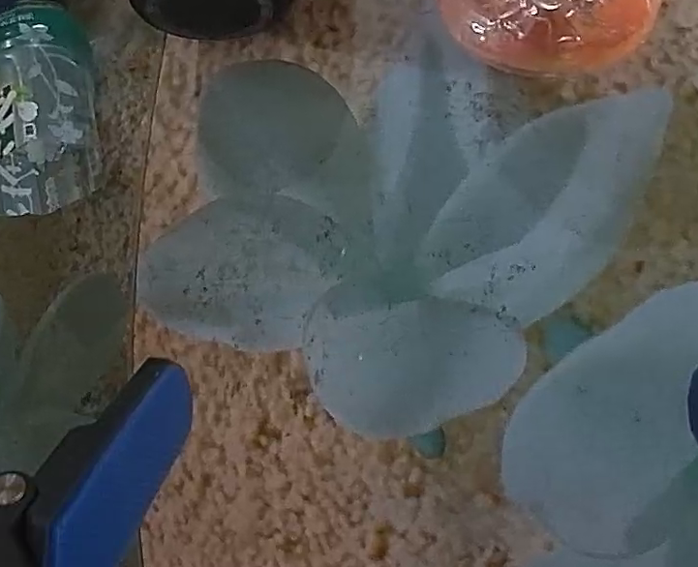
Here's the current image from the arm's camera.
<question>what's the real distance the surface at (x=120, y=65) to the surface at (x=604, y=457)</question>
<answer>10.3 in.</answer>
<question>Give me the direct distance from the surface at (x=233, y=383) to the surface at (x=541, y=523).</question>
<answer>4.6 in.</answer>
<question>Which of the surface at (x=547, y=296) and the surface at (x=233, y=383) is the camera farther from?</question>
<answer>The surface at (x=233, y=383).</answer>
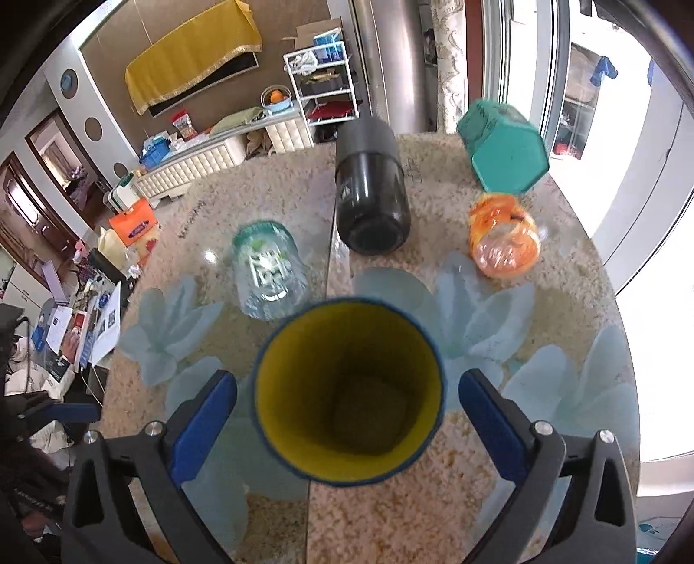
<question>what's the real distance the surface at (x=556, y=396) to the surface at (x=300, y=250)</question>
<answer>11.6 in.</answer>
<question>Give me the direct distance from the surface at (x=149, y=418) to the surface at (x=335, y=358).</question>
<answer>9.8 in.</answer>
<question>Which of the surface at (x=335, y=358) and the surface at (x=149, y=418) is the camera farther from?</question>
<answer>The surface at (x=149, y=418).</answer>
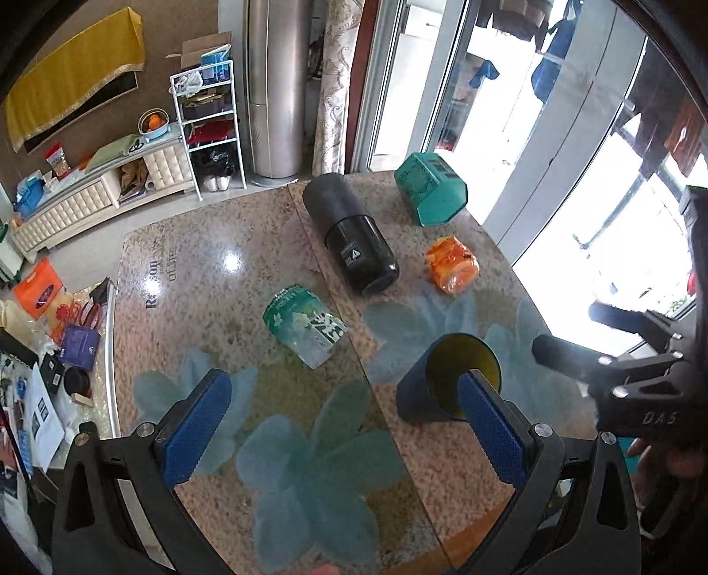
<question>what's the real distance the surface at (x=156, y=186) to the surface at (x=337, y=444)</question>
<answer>73.7 in.</answer>
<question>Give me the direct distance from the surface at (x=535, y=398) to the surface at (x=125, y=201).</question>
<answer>86.3 in.</answer>
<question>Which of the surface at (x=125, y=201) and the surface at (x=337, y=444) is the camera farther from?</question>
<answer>The surface at (x=125, y=201).</answer>
